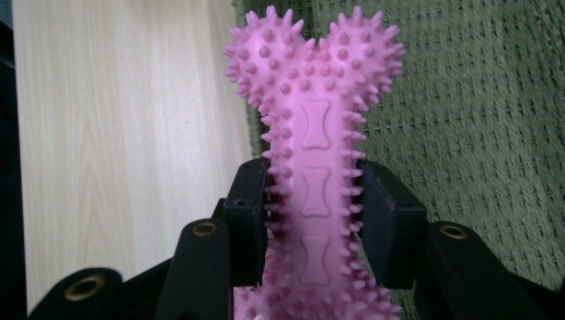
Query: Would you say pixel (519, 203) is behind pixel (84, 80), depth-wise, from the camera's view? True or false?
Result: false
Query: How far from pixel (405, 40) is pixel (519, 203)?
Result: ~175 mm
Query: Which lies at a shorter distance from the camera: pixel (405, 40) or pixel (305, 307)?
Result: The closer one is pixel (305, 307).
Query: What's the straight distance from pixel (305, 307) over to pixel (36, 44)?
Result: I get 376 mm.
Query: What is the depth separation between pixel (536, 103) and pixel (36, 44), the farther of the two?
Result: The gap is 41 mm.
